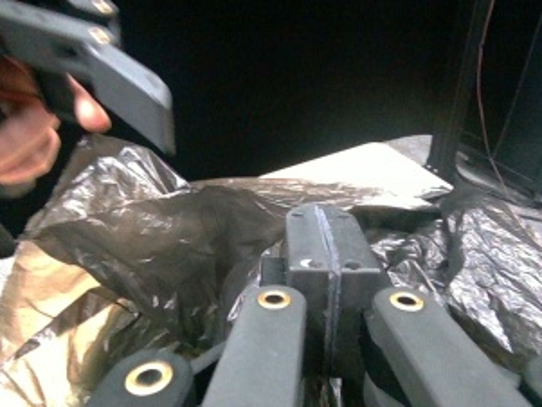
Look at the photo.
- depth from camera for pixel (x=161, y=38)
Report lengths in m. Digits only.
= 1.03
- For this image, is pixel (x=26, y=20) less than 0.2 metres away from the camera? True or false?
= True.
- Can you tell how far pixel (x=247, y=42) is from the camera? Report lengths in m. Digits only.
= 1.12
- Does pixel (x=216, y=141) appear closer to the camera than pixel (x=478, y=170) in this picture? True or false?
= True.
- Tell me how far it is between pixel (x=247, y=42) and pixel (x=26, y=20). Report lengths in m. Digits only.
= 1.05
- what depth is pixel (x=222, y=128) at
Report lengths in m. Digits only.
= 1.24
